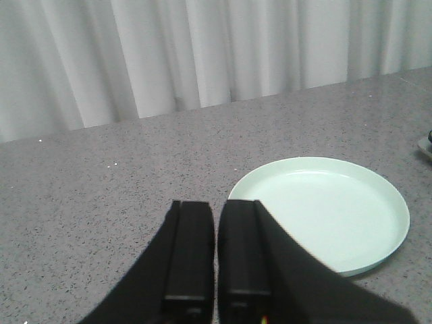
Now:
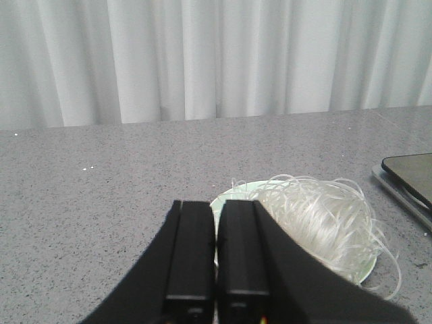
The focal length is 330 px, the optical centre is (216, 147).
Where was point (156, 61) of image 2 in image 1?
[166, 52]
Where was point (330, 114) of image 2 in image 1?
[349, 84]
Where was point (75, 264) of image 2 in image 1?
[109, 258]
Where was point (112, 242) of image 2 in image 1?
[142, 234]
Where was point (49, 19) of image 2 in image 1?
[57, 23]
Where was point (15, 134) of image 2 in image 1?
[40, 140]
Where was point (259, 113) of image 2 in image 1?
[275, 91]
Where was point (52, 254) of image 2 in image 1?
[86, 250]
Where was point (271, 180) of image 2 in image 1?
[292, 158]
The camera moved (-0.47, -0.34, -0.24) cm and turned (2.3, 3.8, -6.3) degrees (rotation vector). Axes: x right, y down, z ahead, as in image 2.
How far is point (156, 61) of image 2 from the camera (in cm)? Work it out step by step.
Match in image 1: (166, 52)
Lens distortion: small
With the camera's turn undone = (166, 52) rotated by (-2.3, -3.8, 6.3) degrees = (154, 59)
Disparity in x = 154 − 156 = -2 px, too small to triangulate
Estimated depth ≈ 67.3 cm
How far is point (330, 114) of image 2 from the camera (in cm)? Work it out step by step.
Match in image 1: (349, 84)
Lens distortion: small
With the camera's turn undone = (349, 84) rotated by (-2.3, -3.8, 6.3) degrees = (329, 112)
Disparity in y = 112 − 114 = -2 px, too small to triangulate
Estimated depth ≈ 72.0 cm
